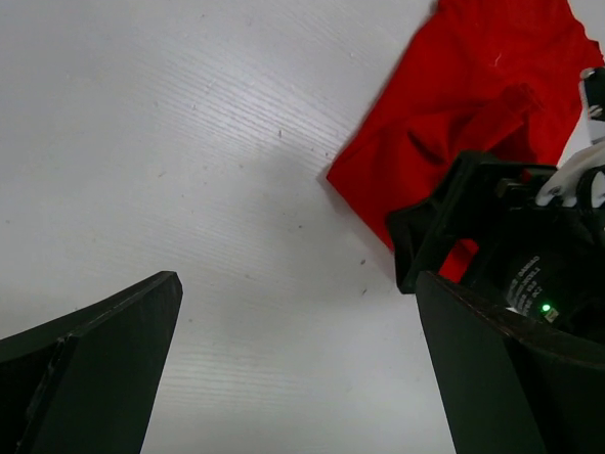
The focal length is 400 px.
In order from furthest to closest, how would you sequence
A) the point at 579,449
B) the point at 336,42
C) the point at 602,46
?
the point at 602,46, the point at 336,42, the point at 579,449

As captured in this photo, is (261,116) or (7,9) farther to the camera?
(261,116)

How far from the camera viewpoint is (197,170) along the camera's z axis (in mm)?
276

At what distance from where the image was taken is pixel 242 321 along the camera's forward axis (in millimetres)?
299

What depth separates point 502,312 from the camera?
0.099 m

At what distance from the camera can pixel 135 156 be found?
257 millimetres

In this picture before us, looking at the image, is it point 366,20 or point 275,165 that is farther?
point 366,20

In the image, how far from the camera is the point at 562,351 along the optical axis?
0.072m

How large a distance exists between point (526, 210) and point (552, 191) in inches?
0.59

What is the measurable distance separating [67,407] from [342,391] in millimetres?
300

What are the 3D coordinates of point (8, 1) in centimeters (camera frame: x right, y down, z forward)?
(-15.8, -12.2, 22.1)

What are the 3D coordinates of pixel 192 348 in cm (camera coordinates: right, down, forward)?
(-7.7, 8.6, 28.2)

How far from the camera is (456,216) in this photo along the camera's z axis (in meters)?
0.214

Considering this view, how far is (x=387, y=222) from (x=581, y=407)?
9.71 inches

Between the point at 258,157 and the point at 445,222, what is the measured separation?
145mm

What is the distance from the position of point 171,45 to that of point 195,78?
0.078 feet

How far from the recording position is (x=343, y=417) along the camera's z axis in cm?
35.3

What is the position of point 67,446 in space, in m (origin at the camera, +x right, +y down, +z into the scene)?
(-0.049, 0.046, 0.083)

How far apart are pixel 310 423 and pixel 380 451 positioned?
0.307 feet

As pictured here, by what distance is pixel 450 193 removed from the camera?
0.693 ft

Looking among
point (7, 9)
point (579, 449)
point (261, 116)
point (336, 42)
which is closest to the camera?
point (579, 449)

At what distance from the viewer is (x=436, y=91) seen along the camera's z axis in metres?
0.367
